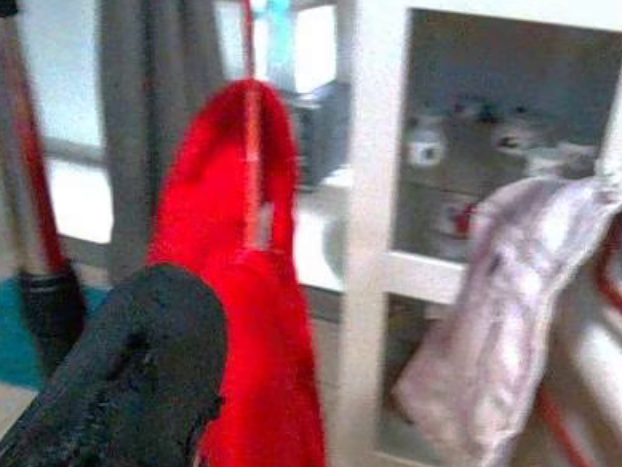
If I'm looking through this camera, how far away is the spot at (389, 341)?
A) 36.3in
B) 57.7in
A
camera to the spot at (151, 362) distance pls
A) 5.4in
B) 3.1in
B
Which has the lower depth value, the spot at (392, 229) or the spot at (13, 40)?
A) the spot at (392, 229)
B) the spot at (13, 40)
B
Which is nearer in depth, the spot at (117, 173) or the spot at (346, 379)?
A) the spot at (117, 173)
B) the spot at (346, 379)
B
